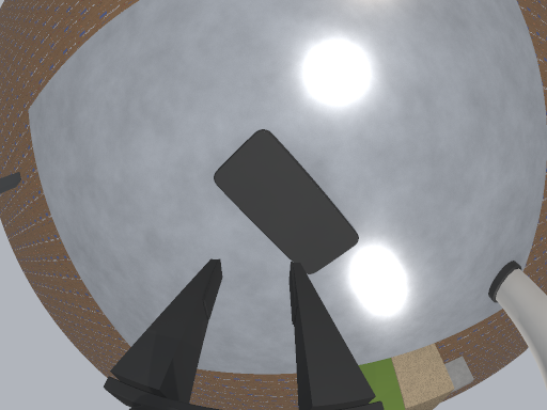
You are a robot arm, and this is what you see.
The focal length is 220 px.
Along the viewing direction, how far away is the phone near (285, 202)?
Maybe 21.7 cm.

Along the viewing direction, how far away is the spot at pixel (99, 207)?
Maybe 25.6 cm.

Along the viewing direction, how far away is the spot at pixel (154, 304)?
Maybe 31.1 cm.

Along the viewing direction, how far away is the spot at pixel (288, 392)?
Maybe 149.7 cm.

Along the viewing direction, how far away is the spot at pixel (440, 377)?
Maybe 83.7 cm.

